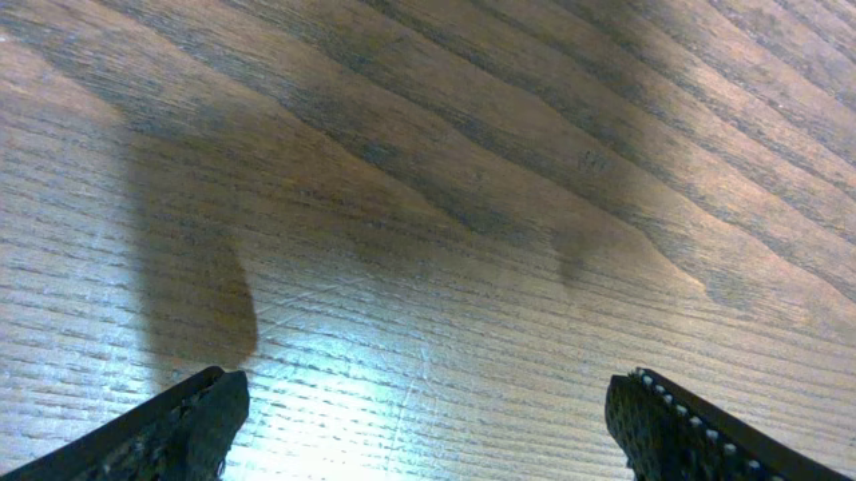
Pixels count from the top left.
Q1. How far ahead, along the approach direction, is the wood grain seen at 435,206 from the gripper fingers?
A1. Looks like 1.2in.

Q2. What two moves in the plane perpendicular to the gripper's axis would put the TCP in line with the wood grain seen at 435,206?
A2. Shift 0.1in right and 1.3in up.

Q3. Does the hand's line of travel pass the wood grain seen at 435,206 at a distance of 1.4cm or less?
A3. no

